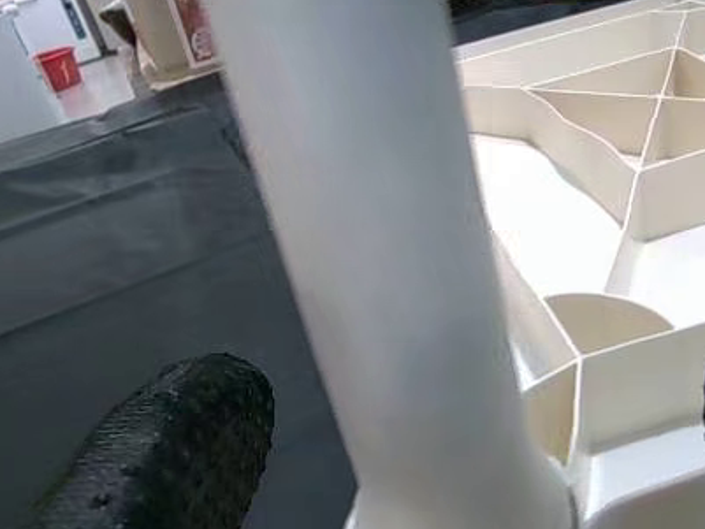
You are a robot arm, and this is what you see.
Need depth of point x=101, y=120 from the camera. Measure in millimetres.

739 millimetres.

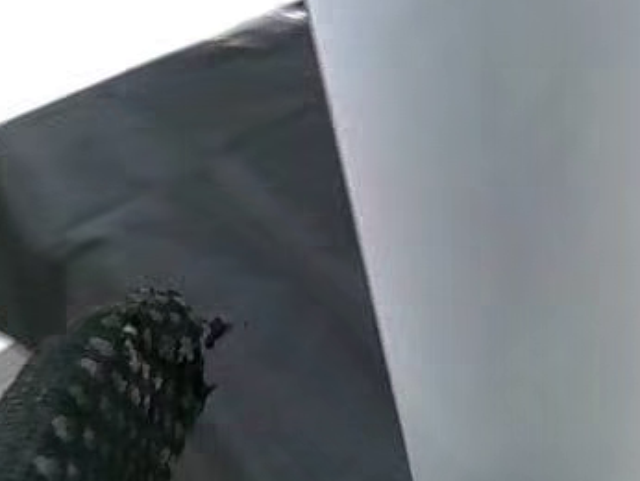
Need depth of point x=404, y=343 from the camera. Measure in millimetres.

61 millimetres.

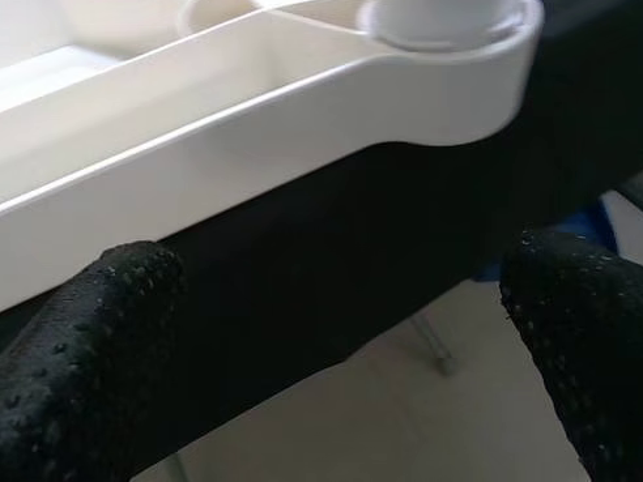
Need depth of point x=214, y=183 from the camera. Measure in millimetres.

161 millimetres.

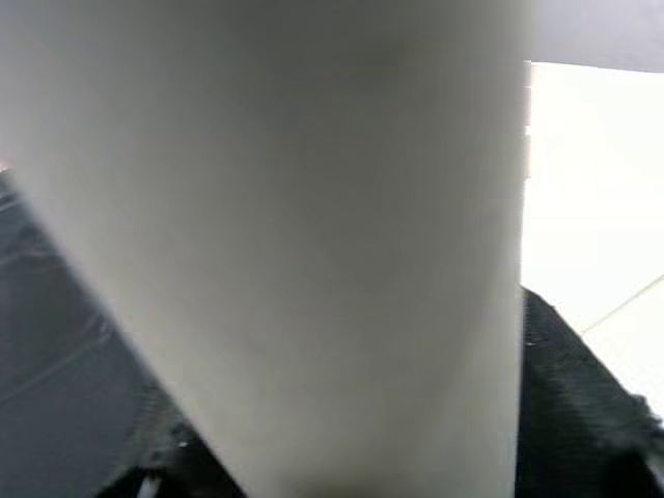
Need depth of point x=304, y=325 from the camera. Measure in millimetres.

90 millimetres.

